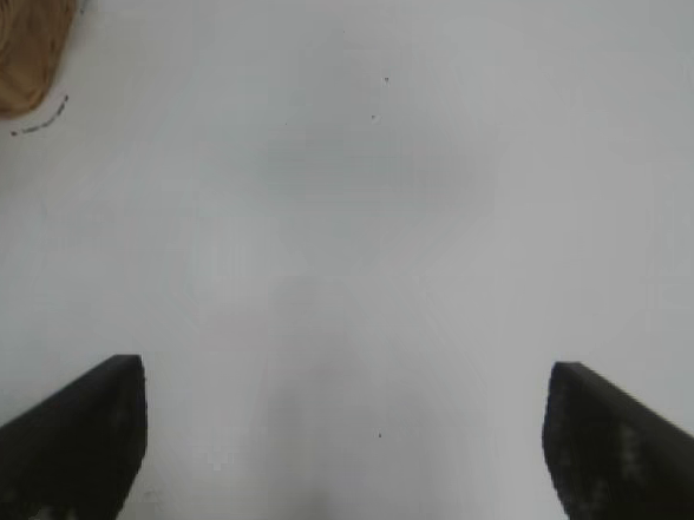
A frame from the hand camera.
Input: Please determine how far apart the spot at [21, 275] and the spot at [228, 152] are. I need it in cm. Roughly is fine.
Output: Roughly 15 centimetres.
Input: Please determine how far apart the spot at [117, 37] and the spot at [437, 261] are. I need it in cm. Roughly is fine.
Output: Roughly 31 centimetres.
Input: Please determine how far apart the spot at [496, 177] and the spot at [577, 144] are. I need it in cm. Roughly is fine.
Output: Roughly 6 centimetres.
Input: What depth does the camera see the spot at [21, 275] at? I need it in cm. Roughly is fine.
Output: Roughly 39 centimetres.
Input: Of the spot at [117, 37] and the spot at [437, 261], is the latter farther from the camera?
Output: No.
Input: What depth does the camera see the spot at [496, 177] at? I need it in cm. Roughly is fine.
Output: Roughly 41 centimetres.
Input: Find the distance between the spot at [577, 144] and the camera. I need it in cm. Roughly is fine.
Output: Roughly 42 centimetres.
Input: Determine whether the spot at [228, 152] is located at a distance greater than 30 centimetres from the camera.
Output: Yes.
